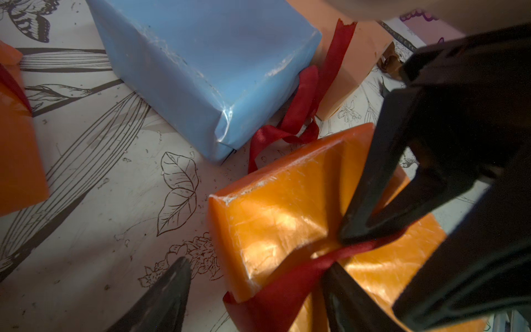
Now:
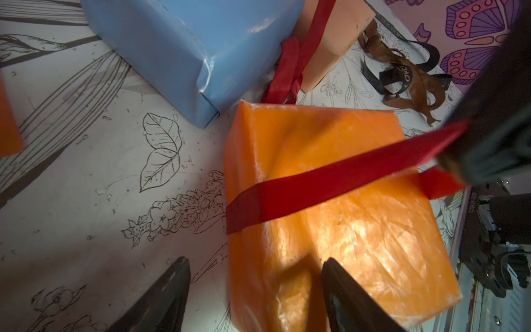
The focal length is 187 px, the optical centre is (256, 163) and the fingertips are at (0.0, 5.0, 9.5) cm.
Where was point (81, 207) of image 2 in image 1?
[99, 255]
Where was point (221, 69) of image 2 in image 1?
[239, 116]
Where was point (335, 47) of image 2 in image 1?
[353, 77]
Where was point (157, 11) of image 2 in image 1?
[178, 66]
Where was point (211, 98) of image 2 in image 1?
[228, 144]
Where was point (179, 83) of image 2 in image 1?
[197, 127]
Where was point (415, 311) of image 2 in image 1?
out of view
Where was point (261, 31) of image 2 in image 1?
[278, 72]
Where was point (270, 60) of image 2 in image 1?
[287, 93]
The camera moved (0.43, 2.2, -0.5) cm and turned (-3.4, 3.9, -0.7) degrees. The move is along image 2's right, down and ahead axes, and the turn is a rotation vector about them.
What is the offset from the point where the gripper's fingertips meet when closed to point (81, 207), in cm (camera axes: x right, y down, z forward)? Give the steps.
Same point in image 1: (99, 255)
Lens distortion: small, but non-square pixels can throw off triangulation
Depth by eye ≈ 13.1 cm
Right of the camera = (x - centre x) · depth / focal length = (81 - 256) · 13.1 / 187 = -12.3 cm
Down from the camera = (y - centre y) · depth / focal length = (207 - 163) · 13.1 / 187 = 3.1 cm
Offset = (right, down, depth) - fingertips = (-12.3, 3.1, 13.1) - (0.0, 5.0, 9.5) = (-12.3, -1.9, 3.6) cm
Between the fingers? no
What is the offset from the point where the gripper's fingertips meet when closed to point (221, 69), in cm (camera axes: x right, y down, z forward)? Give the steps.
Same point in image 1: (239, 116)
Lens distortion: small
Corrected for the turn = (239, 116) rotated by (3.4, -3.9, 0.7) degrees = (226, 103)
Disparity in y = 103 - 69 = 34 px
Pixels from centre = 103 - 163 = -60 px
Depth = (focal length · move down - pixels from centre · move ahead) / disparity = (187 · 2.2 - (-60) · (-0.5)) / 34 = (411.4 - 30) / 34 = 381.4 / 34 = 11.2 cm
Right of the camera ≈ -2.1 cm
Down from the camera ≈ -5.2 cm
Offset = (right, down, depth) - fingertips = (-2.1, -5.2, 11.2) - (0.0, 5.0, 9.5) = (-2.1, -10.2, 1.7) cm
Between the fingers? no
